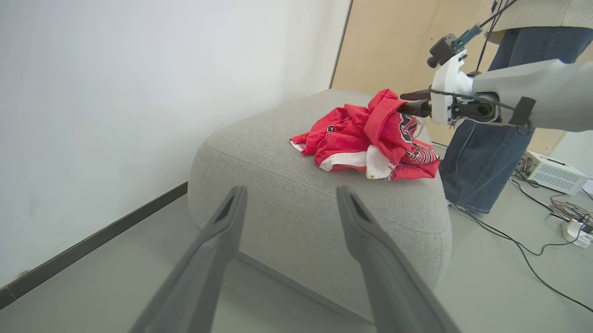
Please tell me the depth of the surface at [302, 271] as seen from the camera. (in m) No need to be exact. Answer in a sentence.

The camera sees the surface at [302, 271] at a depth of 0.43 m.

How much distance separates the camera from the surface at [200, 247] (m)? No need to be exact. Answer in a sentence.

The distance from the camera to the surface at [200, 247] is 0.07 m.

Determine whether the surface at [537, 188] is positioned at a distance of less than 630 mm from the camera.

No

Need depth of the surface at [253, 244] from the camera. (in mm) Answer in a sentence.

The camera sees the surface at [253, 244] at a depth of 460 mm.

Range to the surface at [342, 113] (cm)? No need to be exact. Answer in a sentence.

The distance between the lens and the surface at [342, 113] is 47 cm.

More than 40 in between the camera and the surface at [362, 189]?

No

